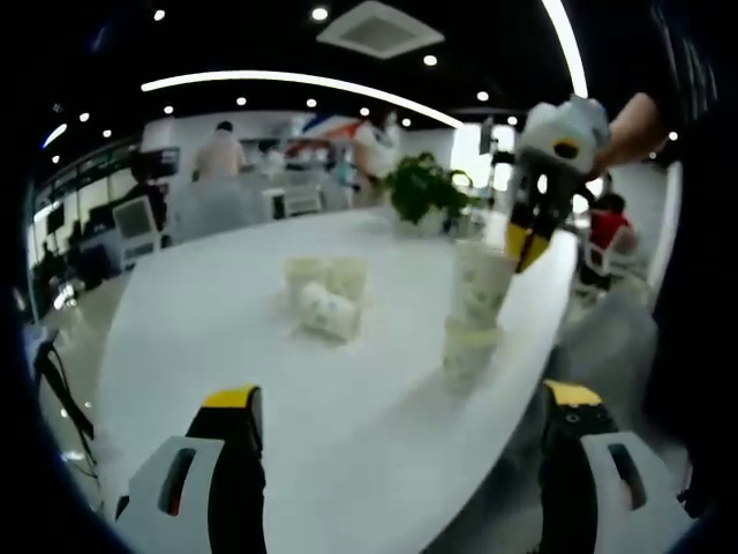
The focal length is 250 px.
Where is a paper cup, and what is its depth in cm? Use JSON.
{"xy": [326, 312], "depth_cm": 34.2}
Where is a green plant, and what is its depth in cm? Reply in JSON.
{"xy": [421, 185], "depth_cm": 78.9}
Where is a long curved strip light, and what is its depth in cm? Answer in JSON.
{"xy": [373, 91], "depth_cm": 336.3}
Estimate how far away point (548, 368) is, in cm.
32.0
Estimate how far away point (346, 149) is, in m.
5.093
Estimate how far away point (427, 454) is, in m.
0.204
